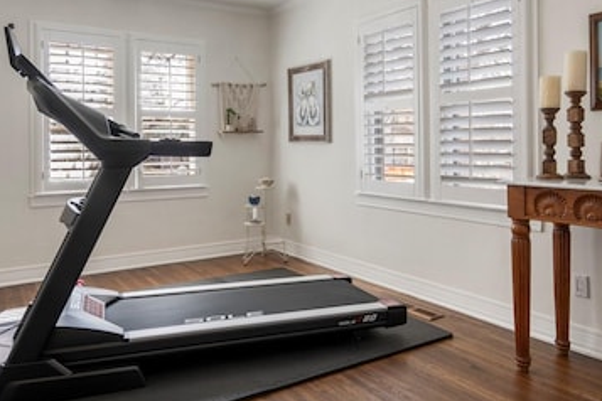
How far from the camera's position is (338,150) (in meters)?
4.32

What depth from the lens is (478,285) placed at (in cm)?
321

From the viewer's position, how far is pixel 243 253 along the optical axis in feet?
16.5

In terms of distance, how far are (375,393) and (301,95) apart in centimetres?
304

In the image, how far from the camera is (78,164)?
408 centimetres

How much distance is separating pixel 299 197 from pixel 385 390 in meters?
2.72

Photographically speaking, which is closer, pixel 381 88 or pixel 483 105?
pixel 483 105

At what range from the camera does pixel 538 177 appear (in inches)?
93.7

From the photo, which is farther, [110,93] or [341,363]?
[110,93]

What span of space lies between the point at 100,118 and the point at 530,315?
2336 millimetres

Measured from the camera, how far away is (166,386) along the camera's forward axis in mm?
2291

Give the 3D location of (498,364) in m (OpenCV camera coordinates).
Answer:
(0.95, 0.78, 2.55)

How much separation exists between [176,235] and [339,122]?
187 cm

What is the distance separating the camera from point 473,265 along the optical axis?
323cm

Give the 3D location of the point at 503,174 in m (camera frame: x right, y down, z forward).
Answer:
(1.19, -0.17, 2.97)

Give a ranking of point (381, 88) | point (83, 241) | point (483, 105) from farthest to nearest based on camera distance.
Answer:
point (381, 88) > point (483, 105) > point (83, 241)

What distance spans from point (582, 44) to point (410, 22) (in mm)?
1215

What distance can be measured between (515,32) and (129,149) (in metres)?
2.23

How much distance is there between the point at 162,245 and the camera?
461cm

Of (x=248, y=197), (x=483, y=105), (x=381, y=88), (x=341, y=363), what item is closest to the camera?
(x=341, y=363)

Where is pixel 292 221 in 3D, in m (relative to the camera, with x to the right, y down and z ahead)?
(-0.09, 0.19, 4.98)

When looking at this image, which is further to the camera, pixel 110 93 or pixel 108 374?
pixel 110 93

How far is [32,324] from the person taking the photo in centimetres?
206
